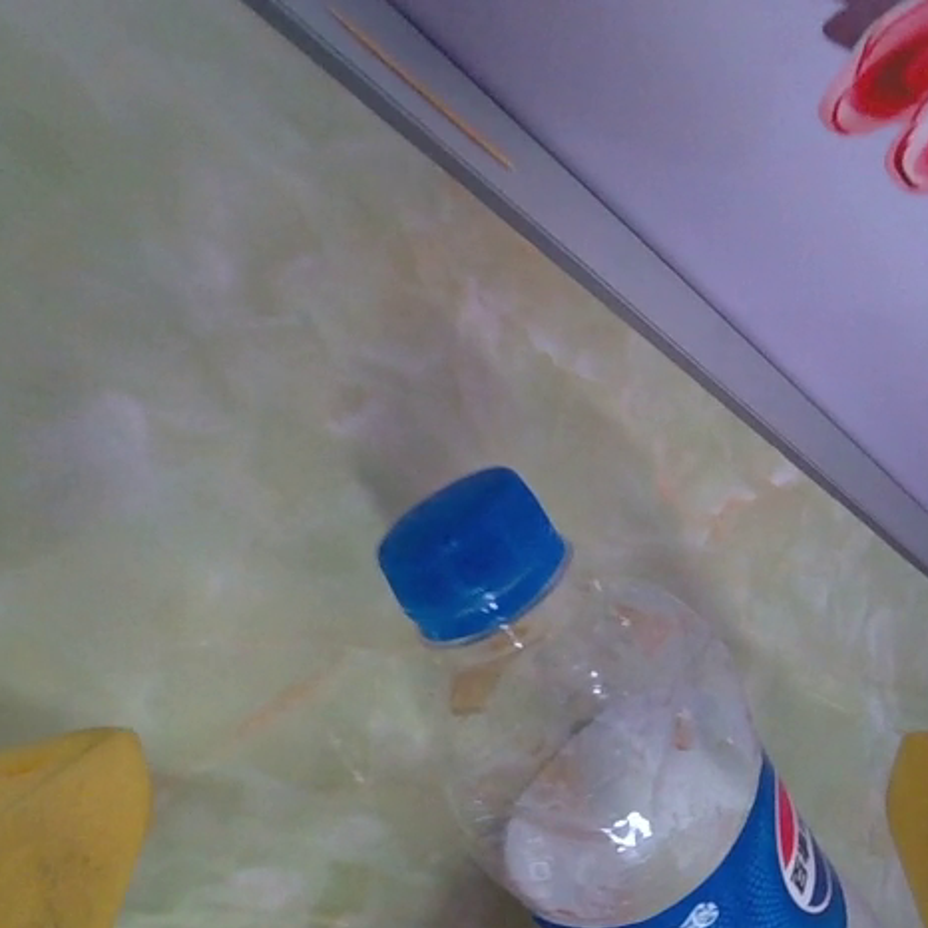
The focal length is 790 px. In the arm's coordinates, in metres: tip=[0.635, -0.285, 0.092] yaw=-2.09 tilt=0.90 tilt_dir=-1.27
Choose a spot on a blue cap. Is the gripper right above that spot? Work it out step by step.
Blue cap: pixel (468, 554)
Going straight down, the gripper lands at: (292, 662)
Offset right in the picture ≈ 0.014 m
Offset up in the picture ≈ 0.020 m
Picture right, in the arm's axes = (cos(yaw), sin(yaw)) = (cos(-2.09), sin(-2.09)) = (-0.496, -0.868)
Picture up, in the arm's axes = (-sin(yaw), cos(yaw)) = (0.868, -0.496)
Move = offset right * picture right + offset up * picture up = 0.014 * (-0.496, -0.868) + 0.020 * (0.868, -0.496) = (0.010, -0.022) m
Goal = tip + move = (0.635, -0.285) + (0.010, -0.022) = (0.645, -0.307) m
Distance to move = sqrt(0.010^2 + (-0.022)^2) = 0.024 m
Lined up (within 0.02 m)? 0.024 >= 0.02, so no
